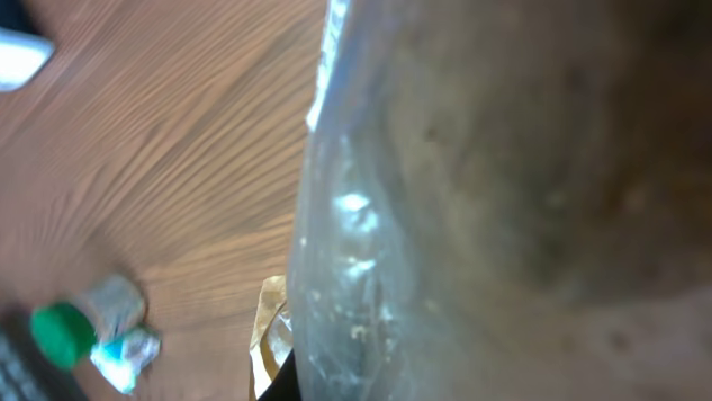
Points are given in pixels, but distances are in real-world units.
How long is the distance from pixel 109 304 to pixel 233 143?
0.245 m

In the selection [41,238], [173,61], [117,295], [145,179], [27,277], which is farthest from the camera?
[27,277]

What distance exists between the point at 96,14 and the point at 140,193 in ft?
0.534

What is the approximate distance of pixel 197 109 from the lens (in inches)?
11.71

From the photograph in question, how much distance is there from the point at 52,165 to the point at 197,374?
29.8 cm

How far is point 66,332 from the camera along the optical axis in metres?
0.349

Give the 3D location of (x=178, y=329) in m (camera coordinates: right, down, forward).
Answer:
(-0.206, 0.150, 0.420)

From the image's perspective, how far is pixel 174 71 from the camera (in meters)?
0.293

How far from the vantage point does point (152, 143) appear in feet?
1.092

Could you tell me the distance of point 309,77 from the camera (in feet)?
0.809

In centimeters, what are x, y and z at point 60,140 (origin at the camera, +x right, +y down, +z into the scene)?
(-32.3, -6.6, 39.3)

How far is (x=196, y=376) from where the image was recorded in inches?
17.28

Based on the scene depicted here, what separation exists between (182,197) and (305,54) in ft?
0.614

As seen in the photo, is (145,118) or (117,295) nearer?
(145,118)

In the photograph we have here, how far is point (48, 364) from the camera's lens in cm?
57.1

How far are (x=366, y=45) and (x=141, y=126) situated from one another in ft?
0.768

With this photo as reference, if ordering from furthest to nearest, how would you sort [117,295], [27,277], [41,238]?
[27,277]
[41,238]
[117,295]

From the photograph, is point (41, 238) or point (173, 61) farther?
point (41, 238)

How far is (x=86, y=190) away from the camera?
403mm

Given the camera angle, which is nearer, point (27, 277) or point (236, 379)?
point (236, 379)

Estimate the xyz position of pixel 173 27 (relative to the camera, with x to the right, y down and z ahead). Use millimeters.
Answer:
(-141, -134, 279)

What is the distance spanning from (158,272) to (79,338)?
9.0 cm

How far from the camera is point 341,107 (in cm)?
23.5
